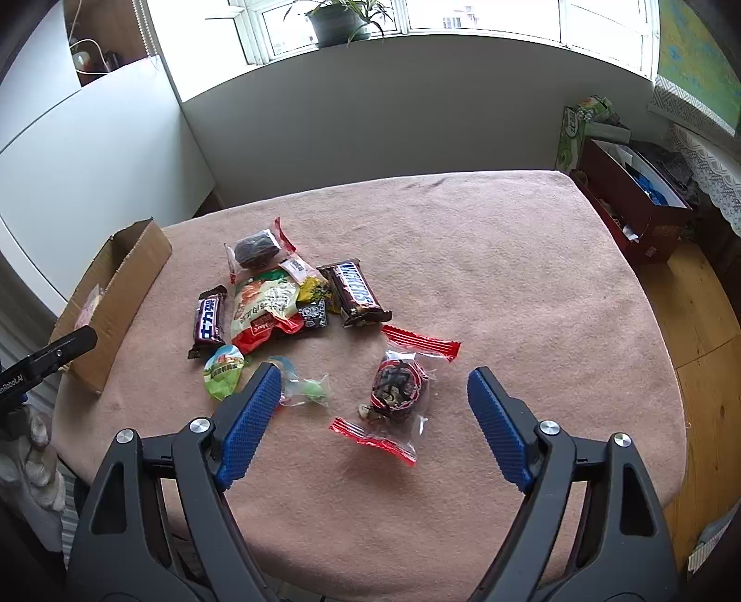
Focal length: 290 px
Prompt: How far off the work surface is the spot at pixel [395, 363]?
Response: About 1.0in

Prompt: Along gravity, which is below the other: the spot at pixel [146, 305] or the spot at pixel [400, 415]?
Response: The spot at pixel [146, 305]

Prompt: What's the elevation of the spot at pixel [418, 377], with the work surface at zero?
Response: About 1.1in

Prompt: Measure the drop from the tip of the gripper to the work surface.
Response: About 2.7in

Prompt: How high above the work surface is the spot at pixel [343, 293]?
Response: About 0.8in

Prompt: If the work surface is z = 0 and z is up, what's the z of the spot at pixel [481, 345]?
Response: About 0.0in

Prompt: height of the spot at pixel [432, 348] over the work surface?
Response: About 0.6in

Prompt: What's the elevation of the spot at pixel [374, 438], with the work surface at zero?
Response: About 0.6in

